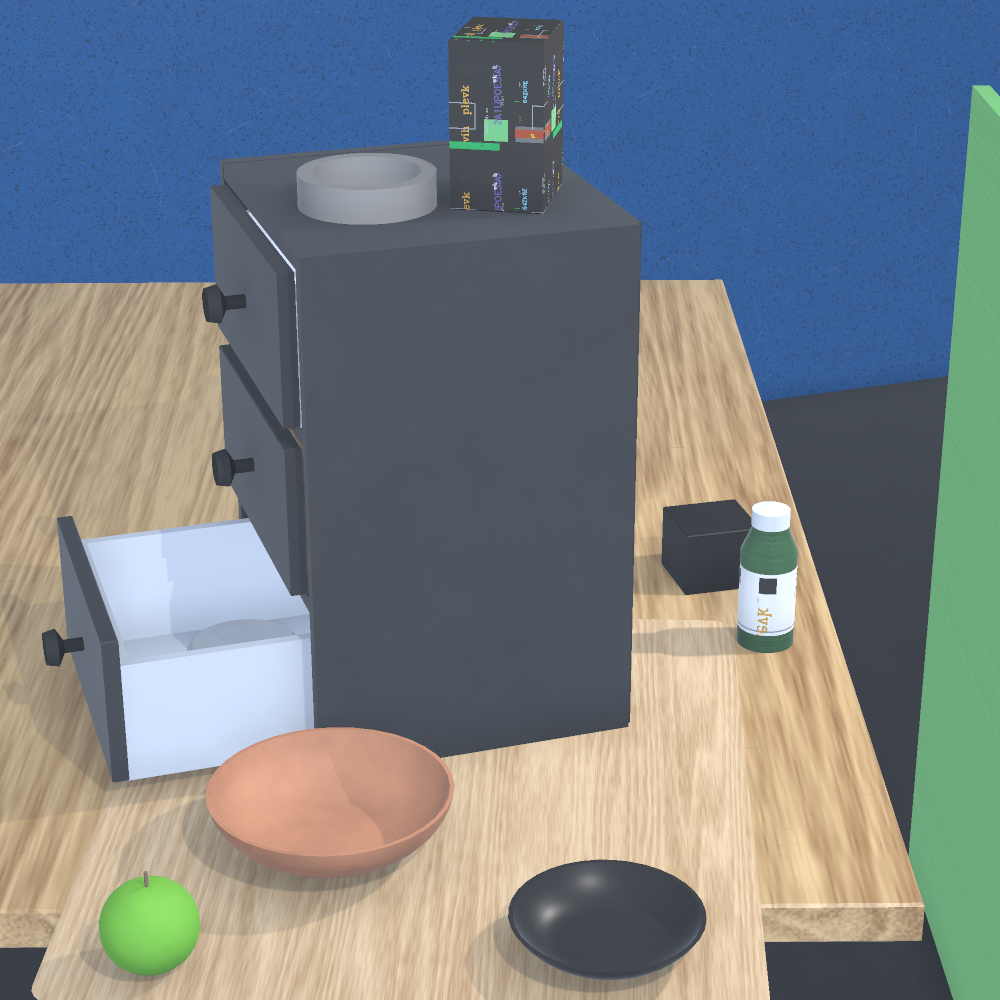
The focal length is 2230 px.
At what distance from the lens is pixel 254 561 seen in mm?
1763

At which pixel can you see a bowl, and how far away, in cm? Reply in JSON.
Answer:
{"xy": [330, 800], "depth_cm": 155.2}

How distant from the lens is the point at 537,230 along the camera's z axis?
1.49 metres

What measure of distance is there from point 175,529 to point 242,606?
0.09 meters

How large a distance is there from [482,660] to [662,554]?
13.99 inches

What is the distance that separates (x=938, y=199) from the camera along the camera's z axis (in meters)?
4.48

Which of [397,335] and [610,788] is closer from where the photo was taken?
[397,335]

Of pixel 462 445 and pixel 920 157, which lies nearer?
pixel 462 445

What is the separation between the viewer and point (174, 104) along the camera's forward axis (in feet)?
12.75

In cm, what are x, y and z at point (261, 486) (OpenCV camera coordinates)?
(-17.1, -1.0, 160.0)

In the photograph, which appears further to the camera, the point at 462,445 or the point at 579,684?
the point at 579,684

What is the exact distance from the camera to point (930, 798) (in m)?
2.82

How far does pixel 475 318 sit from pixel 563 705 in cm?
31.2

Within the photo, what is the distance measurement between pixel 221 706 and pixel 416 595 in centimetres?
15.8

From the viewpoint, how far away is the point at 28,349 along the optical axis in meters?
2.42

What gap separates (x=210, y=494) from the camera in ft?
6.74

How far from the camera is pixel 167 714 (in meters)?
1.55

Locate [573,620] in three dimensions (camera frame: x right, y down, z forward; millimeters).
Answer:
(53, 87, 1605)
